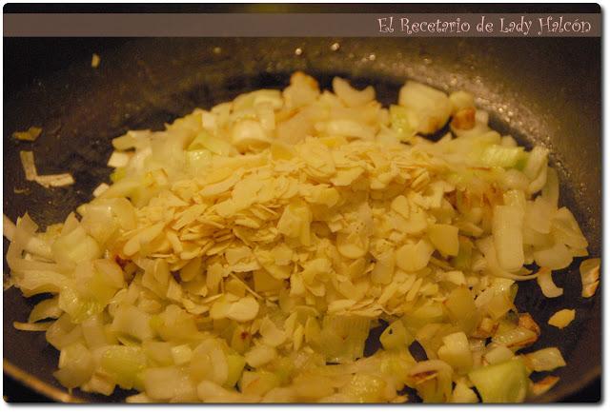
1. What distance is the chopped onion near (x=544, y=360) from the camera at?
13.9 in.
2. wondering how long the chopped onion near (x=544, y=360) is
0.6 in.
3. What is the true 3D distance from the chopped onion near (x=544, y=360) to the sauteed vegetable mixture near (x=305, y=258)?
3.9 in.
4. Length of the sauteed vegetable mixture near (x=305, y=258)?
8.6 in.
